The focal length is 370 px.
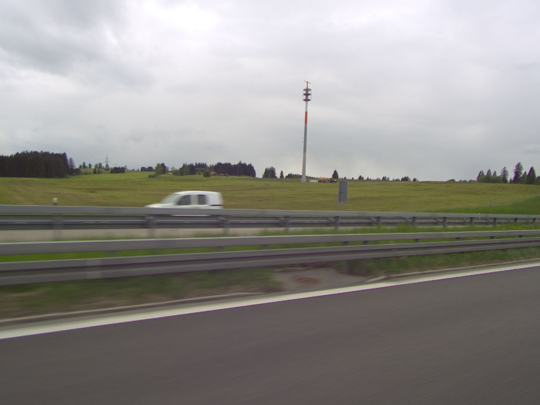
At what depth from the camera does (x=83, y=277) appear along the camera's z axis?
17.2 ft

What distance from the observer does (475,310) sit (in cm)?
596

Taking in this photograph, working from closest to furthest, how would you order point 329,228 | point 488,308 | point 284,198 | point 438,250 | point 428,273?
1. point 488,308
2. point 428,273
3. point 438,250
4. point 329,228
5. point 284,198

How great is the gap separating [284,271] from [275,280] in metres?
1.67

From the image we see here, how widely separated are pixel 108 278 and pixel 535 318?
6.45 metres

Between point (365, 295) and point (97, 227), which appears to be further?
point (97, 227)

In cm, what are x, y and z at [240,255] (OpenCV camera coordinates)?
(-56, 94, 677)

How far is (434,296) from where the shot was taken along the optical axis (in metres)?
6.90

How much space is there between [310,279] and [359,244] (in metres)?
1.97

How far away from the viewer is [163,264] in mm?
6040

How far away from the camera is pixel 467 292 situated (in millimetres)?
7291

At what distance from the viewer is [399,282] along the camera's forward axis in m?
8.19

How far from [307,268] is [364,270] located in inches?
53.1

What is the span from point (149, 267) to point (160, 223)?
127 inches

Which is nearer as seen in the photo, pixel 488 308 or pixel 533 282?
pixel 488 308

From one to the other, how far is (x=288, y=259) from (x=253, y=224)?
10.6 ft

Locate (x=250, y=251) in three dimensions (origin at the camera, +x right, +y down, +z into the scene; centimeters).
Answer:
(-38, 89, 690)

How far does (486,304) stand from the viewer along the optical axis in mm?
6306

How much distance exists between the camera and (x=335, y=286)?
24.5 ft

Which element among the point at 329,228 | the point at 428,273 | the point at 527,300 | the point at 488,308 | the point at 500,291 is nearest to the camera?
the point at 488,308

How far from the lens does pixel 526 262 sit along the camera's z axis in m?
11.9

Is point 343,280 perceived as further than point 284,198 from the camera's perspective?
No

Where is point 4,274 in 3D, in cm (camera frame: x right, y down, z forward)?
(-363, 95, 476)
